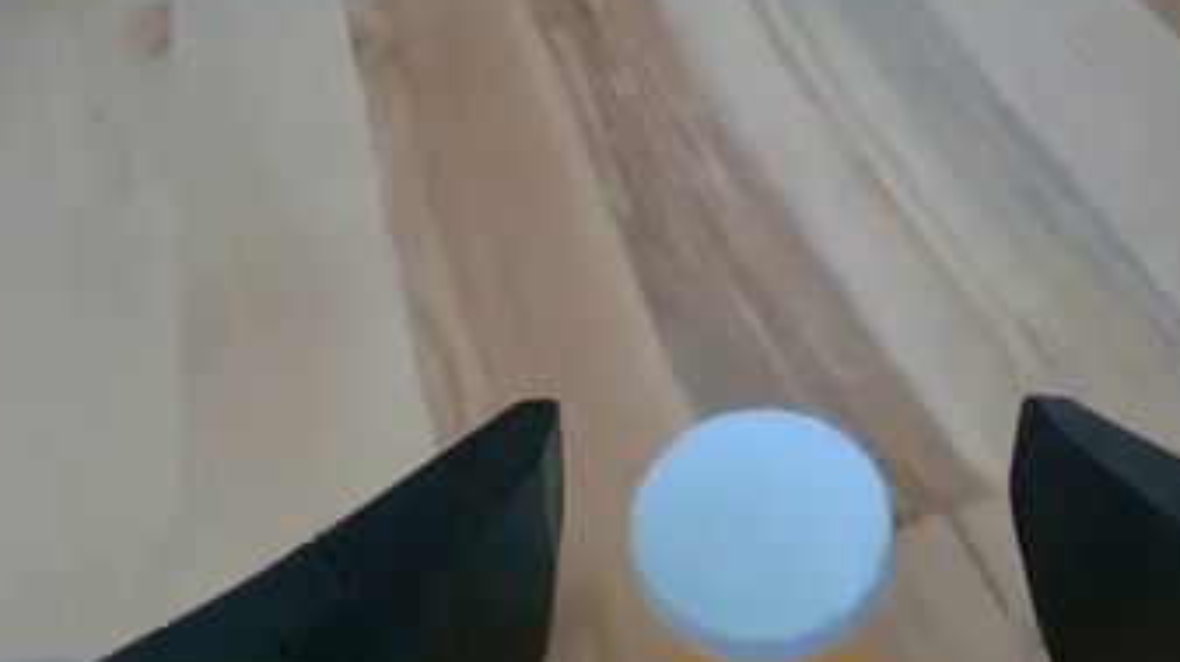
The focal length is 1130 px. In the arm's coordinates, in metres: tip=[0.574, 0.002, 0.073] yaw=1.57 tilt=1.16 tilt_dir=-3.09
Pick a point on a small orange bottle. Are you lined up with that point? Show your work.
Small orange bottle: pixel (758, 607)
Going straight down, the gripper lands at: (797, 494)
Offset right in the picture ≈ -0.004 m
Offset up in the picture ≈ -0.011 m
Picture right, in the arm's axes = (cos(yaw), sin(yaw)) = (cos(1.57), sin(1.57)) = (0.001, 1.000)
Picture up, in the arm's axes = (-sin(yaw), cos(yaw)) = (-1.000, 0.001)
Move = offset right × picture right + offset up × picture up = -0.004 × (0.001, 1.000) + (-0.011) × (-1.000, 0.001) = (0.011, -0.004) m
Target = tip + move = (0.574, 0.002) + (0.011, -0.004) = (0.585, -0.002) m
Length of the move = √(0.011² + (-0.004)²) = 0.012 m
Lined up (within 0.02 m)? 0.012 < 0.02, so yes
